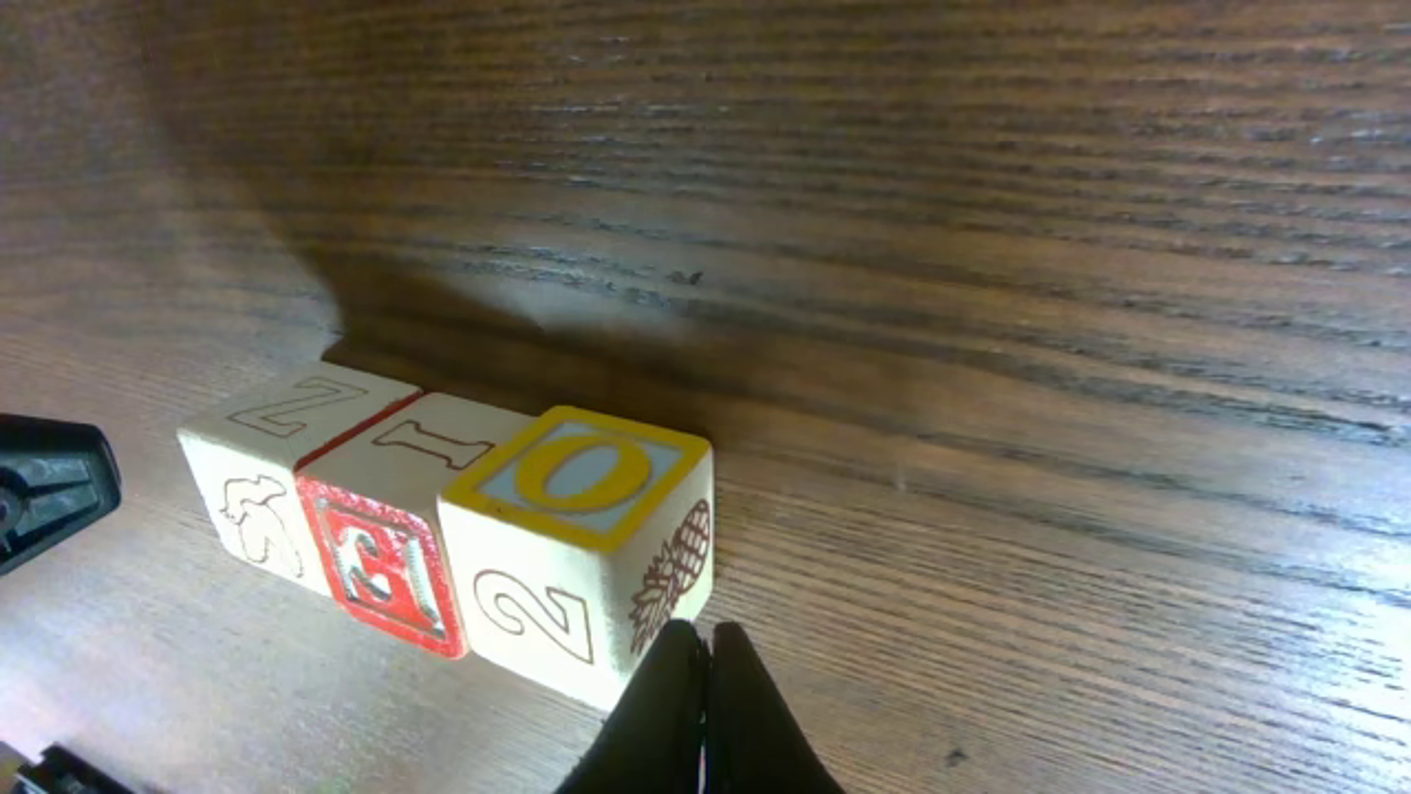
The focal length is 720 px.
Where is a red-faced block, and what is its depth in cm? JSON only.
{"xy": [369, 486], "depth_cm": 10.7}
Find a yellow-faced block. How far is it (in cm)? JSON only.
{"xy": [580, 508], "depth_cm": 9.6}
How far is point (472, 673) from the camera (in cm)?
17.6
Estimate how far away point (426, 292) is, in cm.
12.6
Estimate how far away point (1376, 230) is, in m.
0.067
